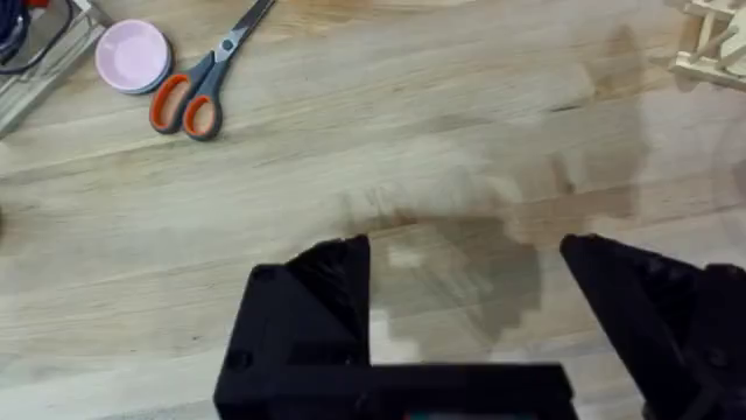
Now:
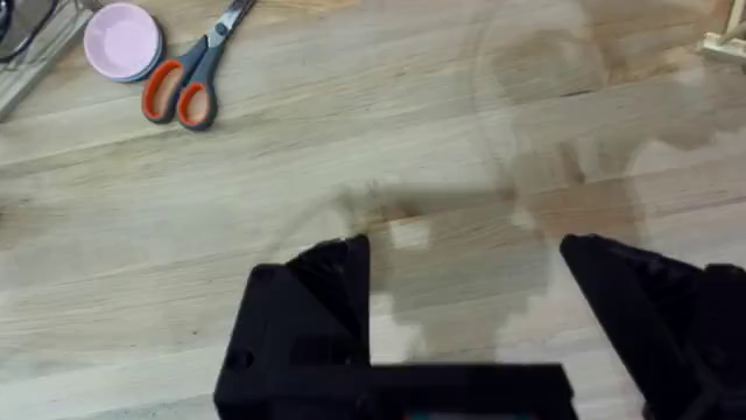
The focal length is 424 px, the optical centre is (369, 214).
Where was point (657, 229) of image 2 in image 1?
[642, 237]
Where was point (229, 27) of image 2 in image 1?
[235, 43]
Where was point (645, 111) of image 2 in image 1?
[629, 126]
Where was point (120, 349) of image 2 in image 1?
[120, 355]
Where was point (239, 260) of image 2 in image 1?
[239, 267]
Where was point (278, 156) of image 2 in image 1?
[280, 166]
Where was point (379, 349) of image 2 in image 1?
[377, 353]
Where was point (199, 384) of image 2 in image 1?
[199, 389]
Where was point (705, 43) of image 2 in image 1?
[678, 61]
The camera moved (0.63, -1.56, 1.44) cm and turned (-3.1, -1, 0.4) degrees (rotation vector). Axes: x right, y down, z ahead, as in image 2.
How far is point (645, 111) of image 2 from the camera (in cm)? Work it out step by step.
In image 1: (629, 126)
Lens distortion: small
Corrected for the turn = (629, 126) rotated by (3.1, 1, -0.4) degrees = (642, 99)
Disparity in y = 99 − 111 = -12 px
Pixels from centre = 99 − 214 = -115 px
Depth = (focal length × move down − pixels from centre × move ahead) / disparity = (424 × (-1.56) − (-115) × 1.44) / (-12) = (-661.44 − (-165.6)) / (-12) = -495.84 / (-12) = 41.3 cm
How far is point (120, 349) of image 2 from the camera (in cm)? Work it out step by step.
In image 1: (120, 355)
Lens distortion: small
Corrected for the turn = (120, 355) rotated by (3.1, 1, -0.4) degrees = (135, 330)
Disparity in y = 330 − 349 = -19 px
Pixels from centre = 330 − 214 = 116 px
Depth = (focal length × move down − pixels from centre × move ahead) / disparity = (424 × (-1.56) − 116 × 1.44) / (-19) = (-661.44 − 167.04) / (-19) = -828.48 / (-19) = 43.6 cm
